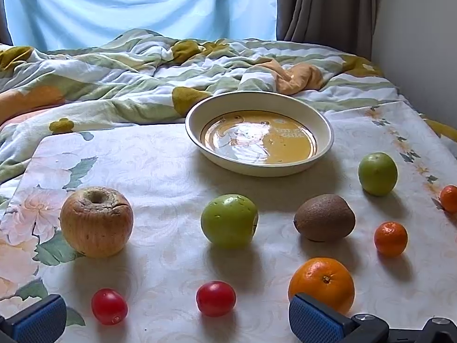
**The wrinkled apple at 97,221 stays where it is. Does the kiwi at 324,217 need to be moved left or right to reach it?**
Left

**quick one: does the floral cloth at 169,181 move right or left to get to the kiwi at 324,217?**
Right

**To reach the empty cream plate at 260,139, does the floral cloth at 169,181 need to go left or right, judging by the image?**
Right

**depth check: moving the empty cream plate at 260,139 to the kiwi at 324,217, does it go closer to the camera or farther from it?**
Closer

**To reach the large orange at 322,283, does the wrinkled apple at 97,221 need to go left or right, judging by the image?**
Right

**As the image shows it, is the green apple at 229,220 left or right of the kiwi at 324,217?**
Left

